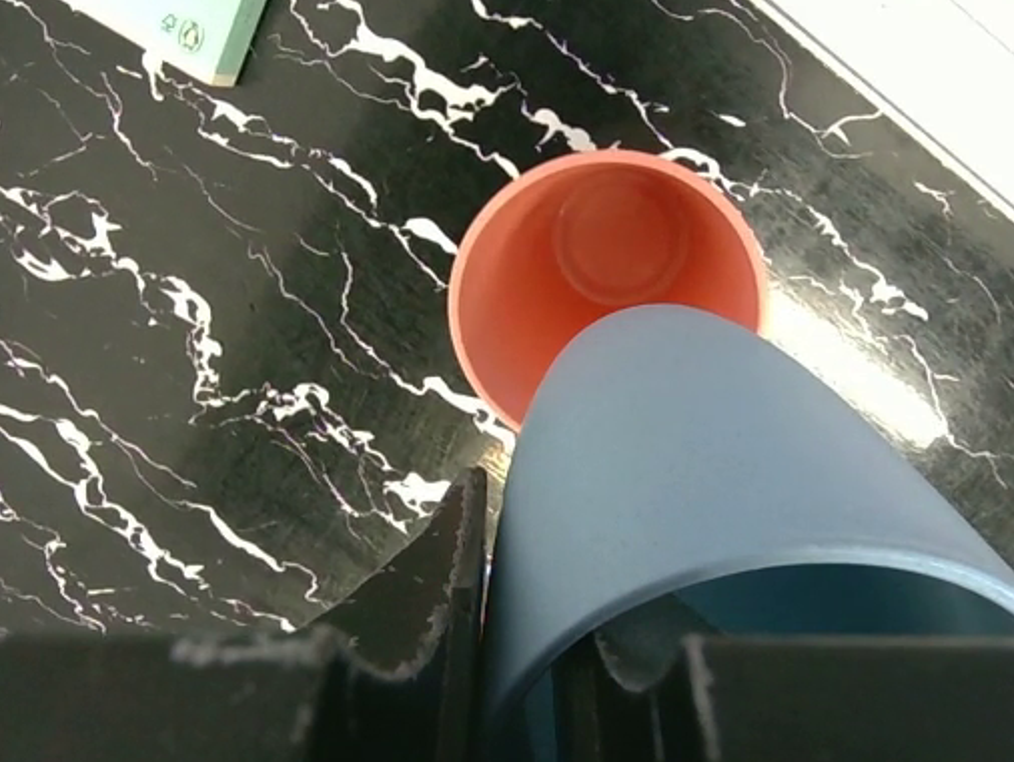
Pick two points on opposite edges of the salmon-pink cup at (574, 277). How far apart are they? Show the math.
True size ≈ 8.2 cm
Opposite edges: (452, 328), (738, 211)
Apparent size = √((738 - 452)² + (328 - 211)²) = 309 px
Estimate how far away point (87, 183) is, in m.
0.358
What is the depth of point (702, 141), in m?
0.316
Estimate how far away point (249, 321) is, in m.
0.371
